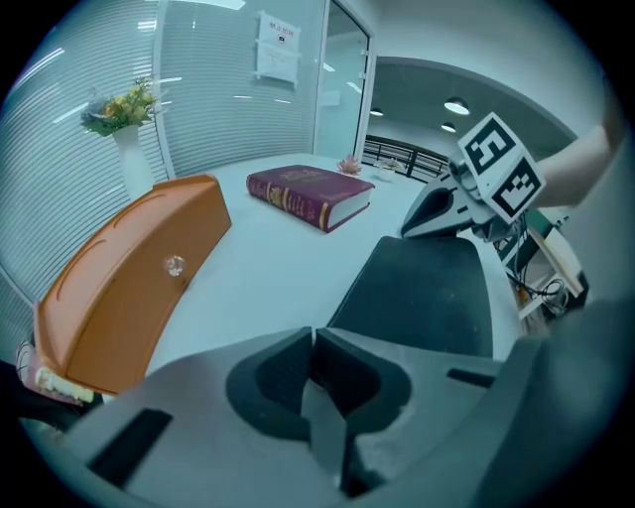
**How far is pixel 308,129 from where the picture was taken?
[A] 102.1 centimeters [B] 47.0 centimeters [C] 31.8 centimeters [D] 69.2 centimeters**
A

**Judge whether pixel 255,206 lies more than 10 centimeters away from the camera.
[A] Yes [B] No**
A

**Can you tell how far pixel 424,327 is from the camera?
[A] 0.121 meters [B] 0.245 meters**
A

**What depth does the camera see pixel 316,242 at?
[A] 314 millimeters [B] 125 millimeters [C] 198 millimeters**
C

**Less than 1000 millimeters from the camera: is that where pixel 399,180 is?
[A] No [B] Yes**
B

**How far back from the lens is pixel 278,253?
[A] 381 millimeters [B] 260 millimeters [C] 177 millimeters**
C

